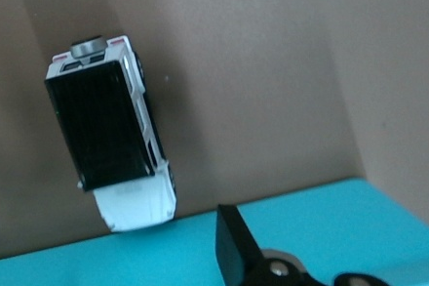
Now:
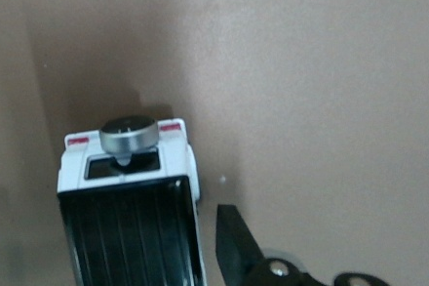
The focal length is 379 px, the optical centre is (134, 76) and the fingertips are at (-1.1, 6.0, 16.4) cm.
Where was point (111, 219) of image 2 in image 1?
[77, 92]
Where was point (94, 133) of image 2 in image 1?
[72, 52]
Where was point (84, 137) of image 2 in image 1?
[64, 55]
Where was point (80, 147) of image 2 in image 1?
[60, 60]
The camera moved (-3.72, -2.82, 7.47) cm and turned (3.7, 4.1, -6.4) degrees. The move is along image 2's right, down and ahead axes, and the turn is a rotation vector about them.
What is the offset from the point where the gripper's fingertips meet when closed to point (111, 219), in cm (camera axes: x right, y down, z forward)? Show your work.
In image 1: (77, 92)
Lens distortion: small
Corrected for the turn = (77, 92) rotated by (-3.7, -4.1, 6.4) degrees = (46, 109)
Parallax in y = 109 − 219 = -110 px
Pixels from centre = 109 − 76 = 33 px
Depth = (focal length × move down − pixels from centre × move ahead) ÷ parallax = (379 × (-2.82) − 33 × 7.47) ÷ (-110) = (-1068.78 − 246.51) ÷ (-110) = -1315.29 ÷ (-110) = 12.0 cm
Right of the camera = (x − centre x) × depth ÷ focal length = (111 − 134) × 12.0 ÷ 379 = -0.7 cm
Down from the camera = (y − centre y) × depth ÷ focal length = (219 − 76) × 12.0 ÷ 379 = 4.5 cm
From the fingertips = (right, down, depth) − fingertips = (-0.7, 4.5, 12.0) − (-1.1, 6.0, 16.4) = (0.4, -1.5, -4.4) cm
Between the fingers? no
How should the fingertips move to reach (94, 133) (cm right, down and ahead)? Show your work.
In image 1: (72, 52)
Lens distortion: small
Corrected for the turn = (72, 52) rotated by (-3.7, -4.1, 6.4) degrees = (46, 68)
Parallax in y = 68 − 133 = -65 px
Pixels from centre = 68 − 76 = -8 px
Depth = (focal length × move down − pixels from centre × move ahead) ÷ parallax = (379 × (-2.82) − (-8) × 7.47) ÷ (-65) = (-1068.78 − (-59.76)) ÷ (-65) = -1009.02 ÷ (-65) = 15.5 cm
Right of the camera = (x − centre x) × depth ÷ focal length = (94 − 134) × 15.5 ÷ 379 = -1.6 cm
Down from the camera = (y − centre y) × depth ÷ focal length = (133 − 76) × 15.5 ÷ 379 = 2.3 cm
From the fingertips = (right, down, depth) − fingertips = (-1.6, 2.3, 15.5) − (-1.1, 6.0, 16.4) = (-0.5, -3.7, -0.9) cm
Between the fingers? no
